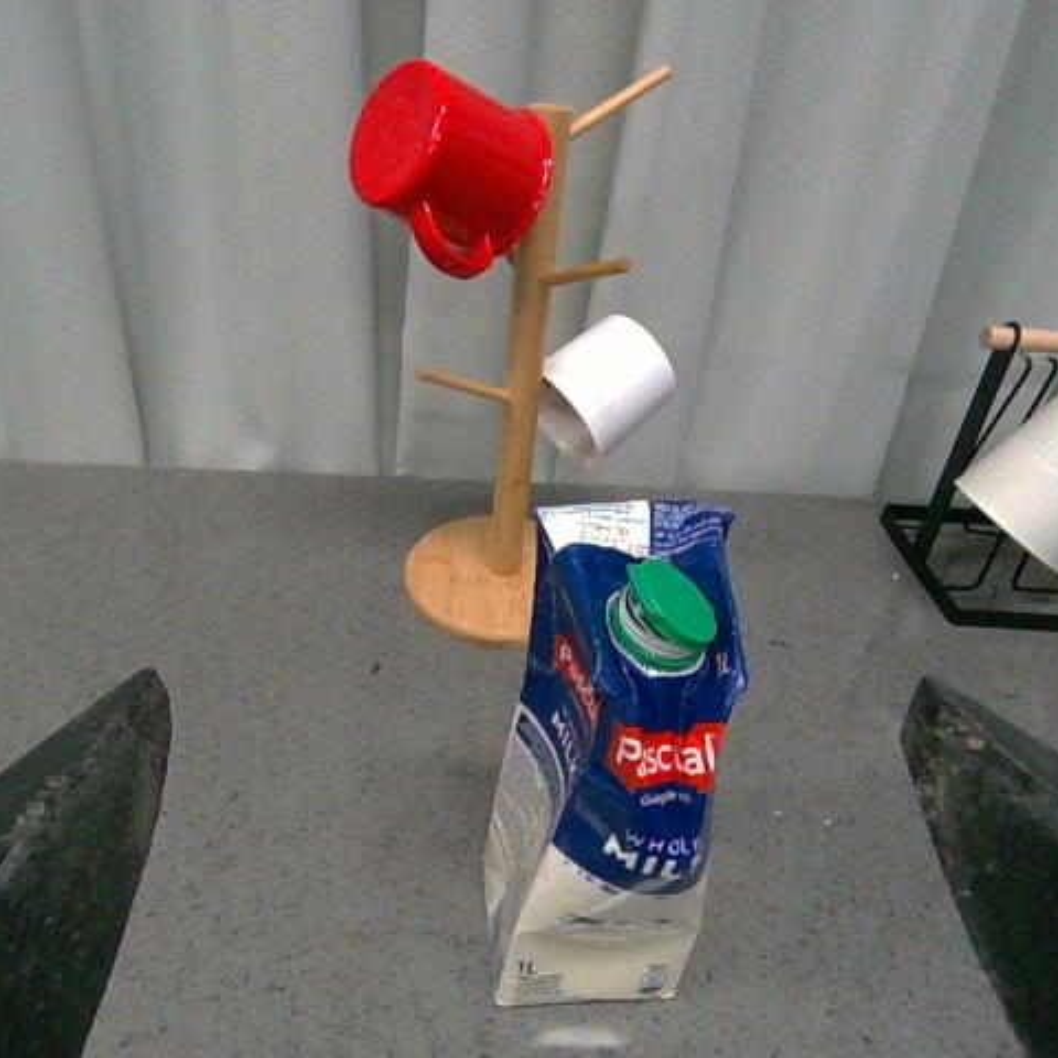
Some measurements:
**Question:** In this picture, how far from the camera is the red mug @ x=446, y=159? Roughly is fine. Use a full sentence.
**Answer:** The camera sees the red mug @ x=446, y=159 at a depth of 38 centimetres.

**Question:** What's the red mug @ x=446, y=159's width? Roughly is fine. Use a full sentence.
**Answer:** The real width of the red mug @ x=446, y=159 is roughly 9 centimetres.

